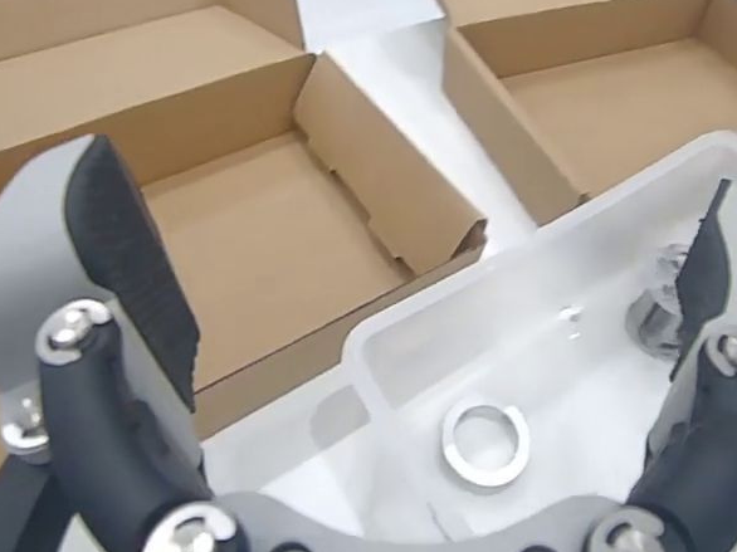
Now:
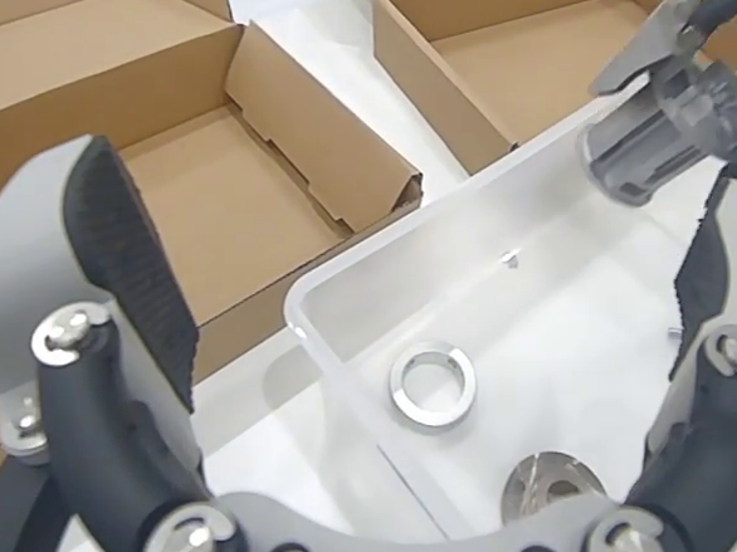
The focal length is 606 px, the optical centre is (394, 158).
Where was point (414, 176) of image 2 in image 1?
[479, 221]
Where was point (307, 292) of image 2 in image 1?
[367, 338]
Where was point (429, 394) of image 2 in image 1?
[481, 450]
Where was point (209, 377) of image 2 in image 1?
[256, 411]
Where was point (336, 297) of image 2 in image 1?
[395, 344]
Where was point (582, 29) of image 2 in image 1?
[658, 74]
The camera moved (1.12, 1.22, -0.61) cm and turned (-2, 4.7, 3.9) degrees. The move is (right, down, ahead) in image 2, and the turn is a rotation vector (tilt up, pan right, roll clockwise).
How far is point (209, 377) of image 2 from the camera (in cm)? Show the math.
In image 1: (256, 411)
Lens distortion: small
Without the rotation = (256, 411) rotated by (2, -4.7, -3.9) degrees = (222, 402)
Shift in y = 402 − 377 = 25 px
Pixels from centre = 402 − 158 = 244 px
Depth = (focal length × move down − pixels from centre × move ahead) / shift = (606 × 1.22 − 244 × (-0.61)) / 25 = (739.32 − (-148.84)) / 25 = 888.16 / 25 = 35.5 cm
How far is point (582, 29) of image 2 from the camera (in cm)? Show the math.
In image 1: (658, 74)
Lens distortion: small
Without the rotation = (658, 74) rotated by (2, -4.7, -3.9) degrees = (595, 40)
Shift in x = 595 − 582 = 13 px
Pixels from centre = 595 − 394 = 201 px
Depth = (focal length × move right − pixels from centre × move ahead) / shift = (606 × 1.12 − 201 × (-0.61)) / 13 = (678.72 − (-122.61)) / 13 = 801.33 / 13 = 61.6 cm
